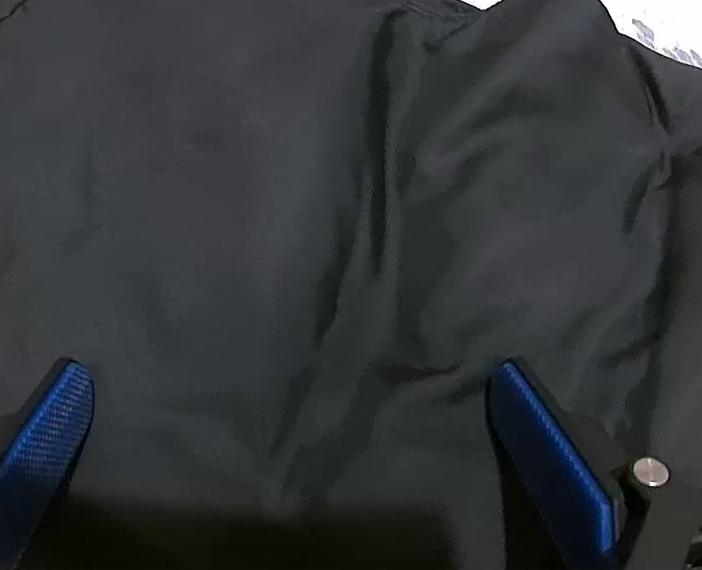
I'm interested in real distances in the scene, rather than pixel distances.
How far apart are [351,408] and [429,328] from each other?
0.088 ft

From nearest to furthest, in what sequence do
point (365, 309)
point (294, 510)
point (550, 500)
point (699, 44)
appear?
1. point (550, 500)
2. point (294, 510)
3. point (365, 309)
4. point (699, 44)

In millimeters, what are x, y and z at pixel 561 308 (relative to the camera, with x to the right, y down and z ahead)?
(56, 7, 129)

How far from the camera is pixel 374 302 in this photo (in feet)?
0.419

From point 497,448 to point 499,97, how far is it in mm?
101

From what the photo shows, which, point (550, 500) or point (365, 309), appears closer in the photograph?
point (550, 500)

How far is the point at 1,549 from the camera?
0.203ft

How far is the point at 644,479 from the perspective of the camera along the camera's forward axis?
71 millimetres

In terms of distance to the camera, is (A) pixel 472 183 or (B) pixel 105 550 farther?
(A) pixel 472 183

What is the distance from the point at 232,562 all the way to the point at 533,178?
0.127 metres

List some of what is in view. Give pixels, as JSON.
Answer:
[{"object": "black nylon pants", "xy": [203, 197]}]

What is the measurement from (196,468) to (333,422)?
33 mm

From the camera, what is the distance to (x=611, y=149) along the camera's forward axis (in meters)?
0.149

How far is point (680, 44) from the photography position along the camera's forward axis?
11.77 inches

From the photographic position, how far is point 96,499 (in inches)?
3.93

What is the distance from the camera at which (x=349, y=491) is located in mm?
109

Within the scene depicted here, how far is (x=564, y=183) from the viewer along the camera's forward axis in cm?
14.3

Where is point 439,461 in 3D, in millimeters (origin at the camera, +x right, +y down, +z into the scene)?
(21, 41, 113)
